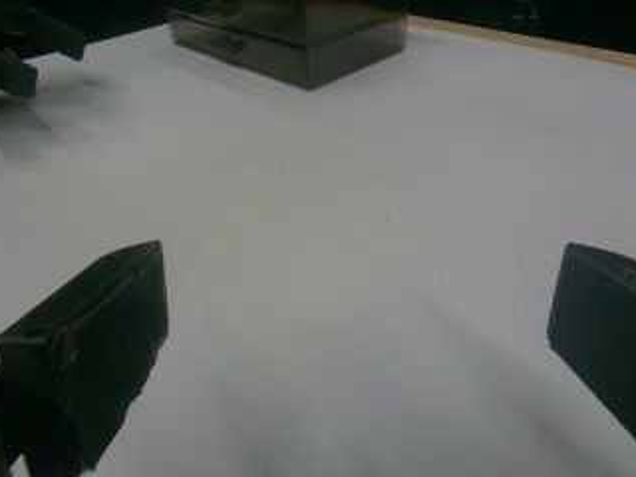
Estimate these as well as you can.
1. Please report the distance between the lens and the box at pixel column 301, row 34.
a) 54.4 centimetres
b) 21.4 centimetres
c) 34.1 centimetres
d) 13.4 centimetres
c
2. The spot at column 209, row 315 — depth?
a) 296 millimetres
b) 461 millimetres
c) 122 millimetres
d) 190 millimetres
d
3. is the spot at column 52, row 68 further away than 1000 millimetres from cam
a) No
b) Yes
a
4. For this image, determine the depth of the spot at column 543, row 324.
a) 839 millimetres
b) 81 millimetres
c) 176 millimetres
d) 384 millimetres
c
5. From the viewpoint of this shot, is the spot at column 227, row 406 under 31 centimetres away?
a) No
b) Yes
b
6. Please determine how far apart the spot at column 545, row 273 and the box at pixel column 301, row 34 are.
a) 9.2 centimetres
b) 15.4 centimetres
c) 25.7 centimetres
c
